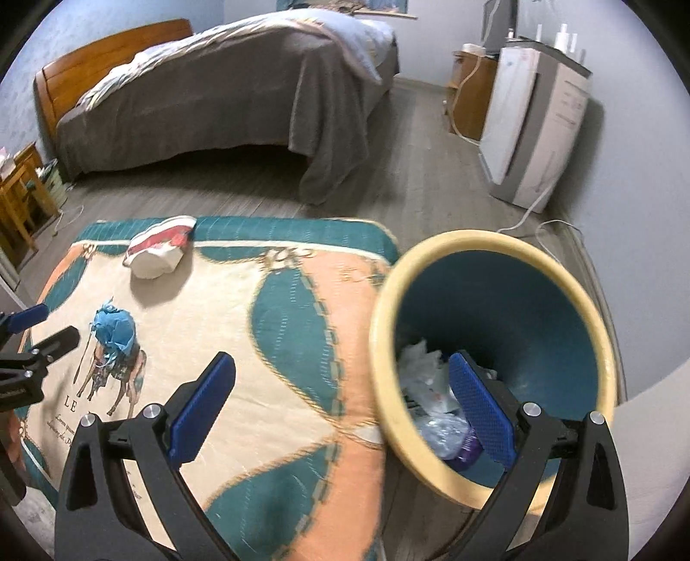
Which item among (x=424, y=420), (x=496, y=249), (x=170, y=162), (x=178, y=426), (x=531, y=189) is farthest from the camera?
(x=170, y=162)

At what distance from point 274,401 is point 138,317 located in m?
0.174

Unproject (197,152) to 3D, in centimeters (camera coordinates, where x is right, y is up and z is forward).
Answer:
(-64.2, 57.7, 95.5)

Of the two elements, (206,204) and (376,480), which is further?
(206,204)

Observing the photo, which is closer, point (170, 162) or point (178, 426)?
point (178, 426)

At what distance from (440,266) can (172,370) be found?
0.259 m

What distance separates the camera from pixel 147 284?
0.237 metres

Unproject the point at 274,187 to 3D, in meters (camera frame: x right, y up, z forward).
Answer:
(-0.204, 0.288, 0.758)

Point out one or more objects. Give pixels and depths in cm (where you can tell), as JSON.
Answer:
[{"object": "red-and-white wrapper", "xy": [160, 248], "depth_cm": 21.6}, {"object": "blue wrapper", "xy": [114, 330]}, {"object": "teal trash bin", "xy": [518, 302], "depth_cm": 26.6}]

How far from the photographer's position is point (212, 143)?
2.221ft

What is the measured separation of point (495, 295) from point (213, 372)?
0.297m

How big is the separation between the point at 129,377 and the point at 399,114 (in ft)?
5.599

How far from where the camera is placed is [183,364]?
0.609 feet

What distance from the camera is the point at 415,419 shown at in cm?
30.3

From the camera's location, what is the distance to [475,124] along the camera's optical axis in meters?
1.104

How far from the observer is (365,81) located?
543mm

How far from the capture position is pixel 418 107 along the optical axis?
5.040ft

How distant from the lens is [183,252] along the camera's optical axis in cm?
23.8
